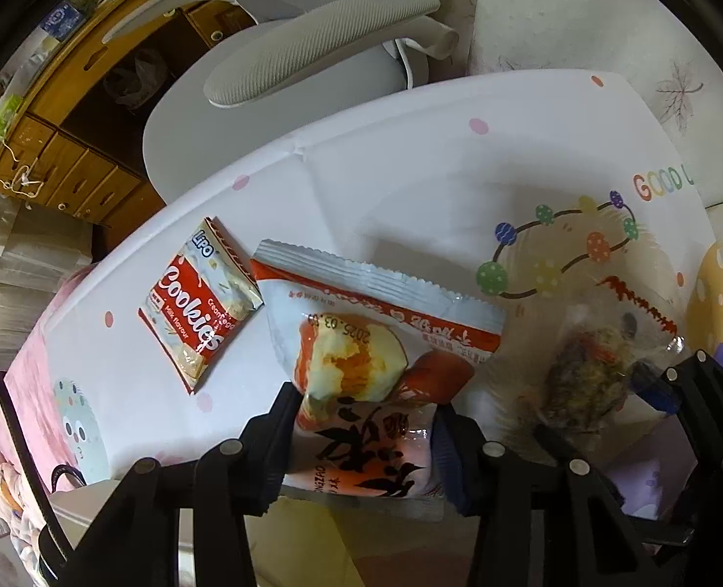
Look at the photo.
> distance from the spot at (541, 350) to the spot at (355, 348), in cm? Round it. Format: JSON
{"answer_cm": 11}
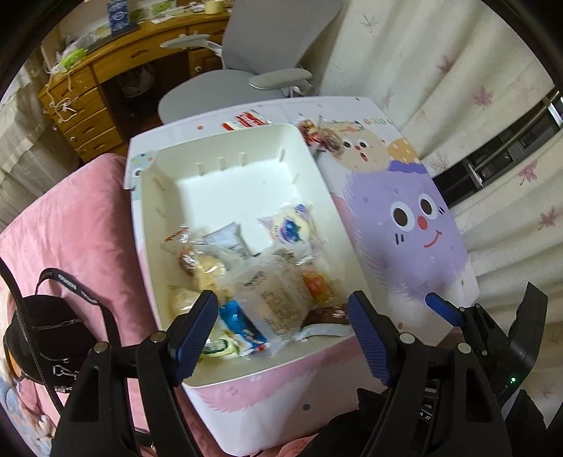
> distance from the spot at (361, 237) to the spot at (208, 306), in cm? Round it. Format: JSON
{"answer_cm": 31}
